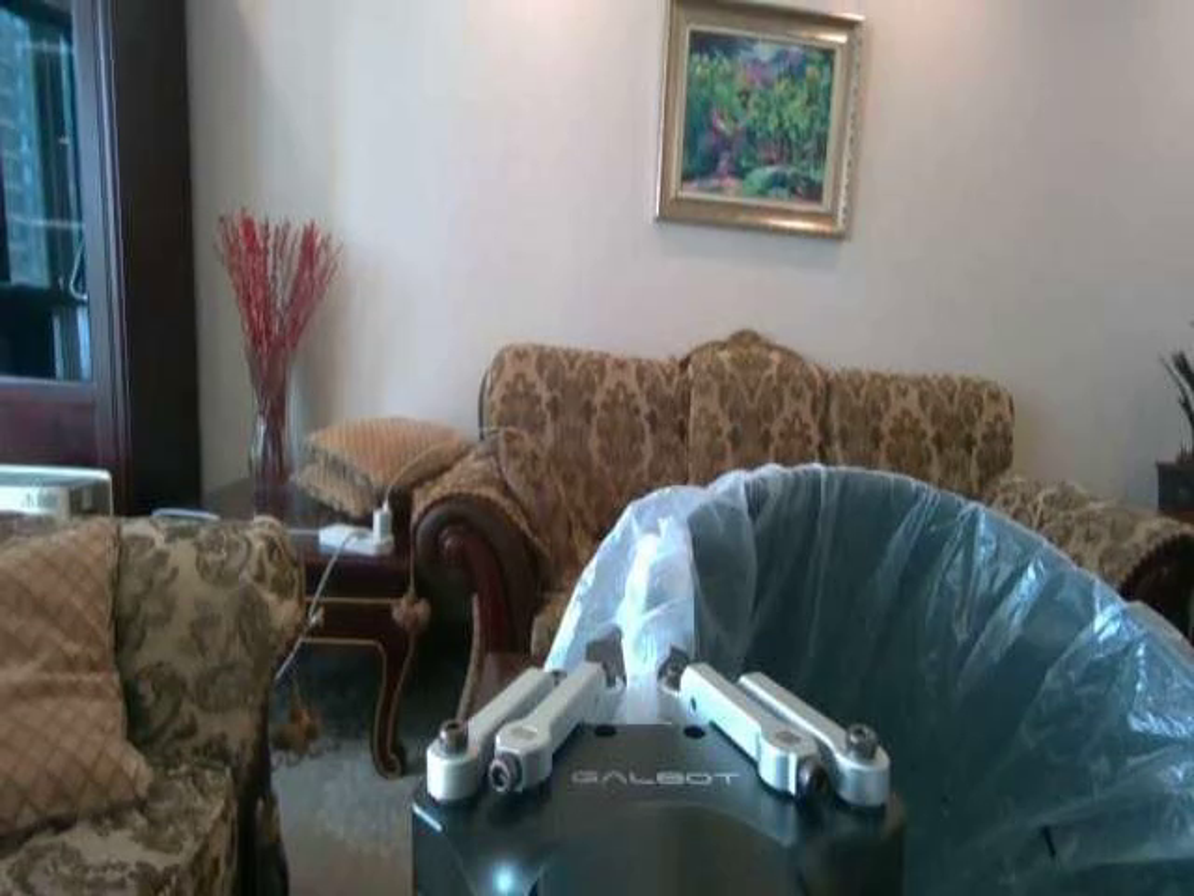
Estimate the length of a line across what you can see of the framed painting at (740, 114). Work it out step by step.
Physical size: about 80.3 cm
Edge pixels: (663, 109), (857, 124)
Size in the image = sqrt((857 - 663)^2 + (124 - 109)^2) = 195 px
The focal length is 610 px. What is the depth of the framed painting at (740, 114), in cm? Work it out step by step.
Depth = focal length * physical size / size in the image = 610 * 80.3 / 195 = 251.2 cm
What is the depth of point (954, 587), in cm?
27.6
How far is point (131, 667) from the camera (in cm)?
98.7
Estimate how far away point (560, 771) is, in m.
0.159
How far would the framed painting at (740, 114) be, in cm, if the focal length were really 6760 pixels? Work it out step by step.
Depth = focal length * physical size / size in the image = 6760 * 80.3 / 195 = 2783.7 cm
